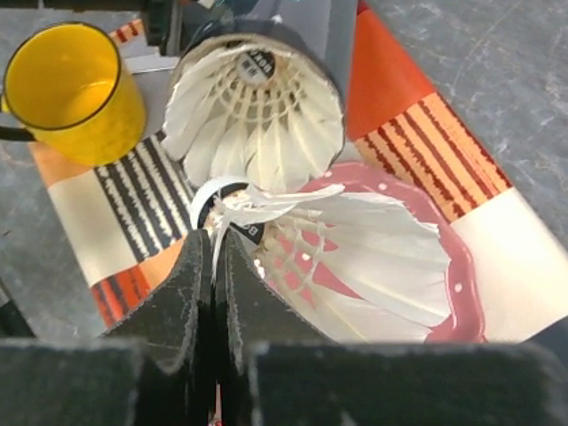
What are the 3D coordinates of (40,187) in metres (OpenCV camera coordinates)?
(-0.204, -0.020, 0.424)

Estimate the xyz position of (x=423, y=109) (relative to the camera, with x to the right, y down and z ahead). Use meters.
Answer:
(0.109, -0.082, 0.427)

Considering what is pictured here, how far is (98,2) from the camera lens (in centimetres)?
25.9

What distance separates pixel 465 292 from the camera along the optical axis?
0.380 meters

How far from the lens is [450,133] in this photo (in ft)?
1.377

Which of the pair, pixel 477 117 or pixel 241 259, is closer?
pixel 241 259

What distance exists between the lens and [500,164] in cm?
42.4

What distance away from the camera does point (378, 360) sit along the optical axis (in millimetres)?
36

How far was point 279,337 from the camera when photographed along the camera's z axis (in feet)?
0.267

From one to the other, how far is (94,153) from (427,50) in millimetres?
287

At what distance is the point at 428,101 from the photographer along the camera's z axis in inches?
16.80

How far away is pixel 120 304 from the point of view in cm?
38.8

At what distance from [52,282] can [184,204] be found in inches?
4.75

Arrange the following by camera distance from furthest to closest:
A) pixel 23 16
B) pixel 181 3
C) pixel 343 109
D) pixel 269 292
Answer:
pixel 23 16 → pixel 181 3 → pixel 343 109 → pixel 269 292

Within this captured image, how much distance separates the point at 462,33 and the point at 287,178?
316 mm

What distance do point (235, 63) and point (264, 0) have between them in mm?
26

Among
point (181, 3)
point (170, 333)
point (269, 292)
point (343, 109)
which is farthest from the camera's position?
point (181, 3)

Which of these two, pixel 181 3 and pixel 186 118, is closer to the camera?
pixel 186 118

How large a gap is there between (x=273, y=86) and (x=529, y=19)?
34.3 cm

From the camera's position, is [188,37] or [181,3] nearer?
[181,3]

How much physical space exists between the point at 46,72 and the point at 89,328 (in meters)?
0.201

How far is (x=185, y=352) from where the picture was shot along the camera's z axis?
71 mm

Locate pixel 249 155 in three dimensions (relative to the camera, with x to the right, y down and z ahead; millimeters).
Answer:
(-14, -23, 214)
